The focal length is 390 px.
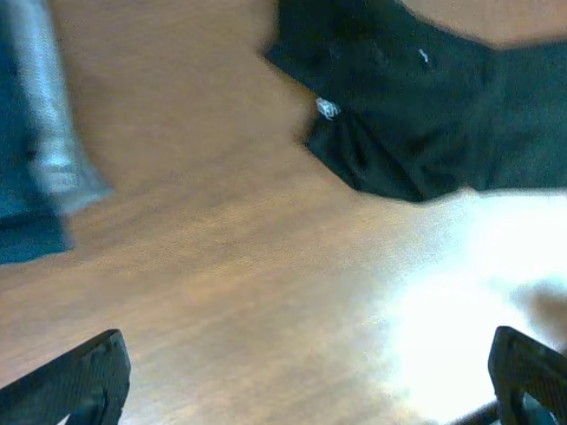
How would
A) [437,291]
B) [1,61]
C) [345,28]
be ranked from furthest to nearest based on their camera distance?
[437,291] > [345,28] > [1,61]

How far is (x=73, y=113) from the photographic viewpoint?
0.351 m

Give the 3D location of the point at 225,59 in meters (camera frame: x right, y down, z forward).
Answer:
(-0.055, -0.146, 0.370)

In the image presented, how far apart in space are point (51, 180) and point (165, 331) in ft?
0.526

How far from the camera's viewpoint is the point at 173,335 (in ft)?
1.182

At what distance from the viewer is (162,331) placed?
14.14 inches

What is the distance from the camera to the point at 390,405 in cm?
38.9

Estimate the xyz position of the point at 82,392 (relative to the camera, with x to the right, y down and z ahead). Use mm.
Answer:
(-41, 36, 80)

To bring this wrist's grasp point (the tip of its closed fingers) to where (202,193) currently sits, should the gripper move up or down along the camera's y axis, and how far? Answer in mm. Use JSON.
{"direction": "up", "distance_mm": 52}

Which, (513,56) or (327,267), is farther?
(513,56)

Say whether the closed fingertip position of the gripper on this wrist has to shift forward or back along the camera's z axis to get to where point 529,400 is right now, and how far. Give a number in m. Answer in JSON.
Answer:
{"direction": "back", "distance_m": 0.018}

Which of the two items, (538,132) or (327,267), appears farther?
(538,132)

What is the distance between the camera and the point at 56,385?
72 millimetres

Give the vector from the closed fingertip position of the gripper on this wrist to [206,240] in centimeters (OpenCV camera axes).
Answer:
(-7.8, -0.8, 27.1)

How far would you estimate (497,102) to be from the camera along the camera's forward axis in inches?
15.96

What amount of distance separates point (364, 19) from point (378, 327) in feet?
1.004

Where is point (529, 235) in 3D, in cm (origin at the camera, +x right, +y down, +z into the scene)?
(28.1, 2.6, 41.5)

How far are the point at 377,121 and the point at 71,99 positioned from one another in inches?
10.96

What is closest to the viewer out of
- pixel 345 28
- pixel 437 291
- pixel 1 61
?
pixel 1 61

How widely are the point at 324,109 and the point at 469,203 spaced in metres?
0.189

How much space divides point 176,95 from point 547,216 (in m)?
0.423

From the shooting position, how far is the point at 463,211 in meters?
0.403

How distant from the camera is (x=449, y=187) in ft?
1.238

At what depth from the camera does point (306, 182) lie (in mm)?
380

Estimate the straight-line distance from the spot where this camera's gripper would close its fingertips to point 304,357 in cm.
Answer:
30.3

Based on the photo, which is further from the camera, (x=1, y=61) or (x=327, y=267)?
(x=327, y=267)

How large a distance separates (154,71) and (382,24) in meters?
0.218
